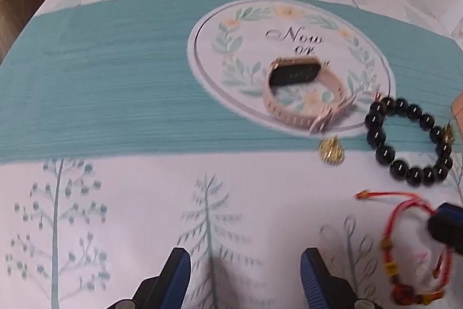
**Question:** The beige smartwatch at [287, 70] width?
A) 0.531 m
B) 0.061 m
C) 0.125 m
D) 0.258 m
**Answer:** B

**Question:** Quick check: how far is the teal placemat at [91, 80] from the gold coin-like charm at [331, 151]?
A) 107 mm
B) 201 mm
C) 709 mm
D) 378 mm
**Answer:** B

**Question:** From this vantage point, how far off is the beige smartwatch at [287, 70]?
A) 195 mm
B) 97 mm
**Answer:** A

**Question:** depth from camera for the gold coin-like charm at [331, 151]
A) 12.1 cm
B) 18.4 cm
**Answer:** B

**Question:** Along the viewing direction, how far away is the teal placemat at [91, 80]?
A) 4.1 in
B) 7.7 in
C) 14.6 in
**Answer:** B

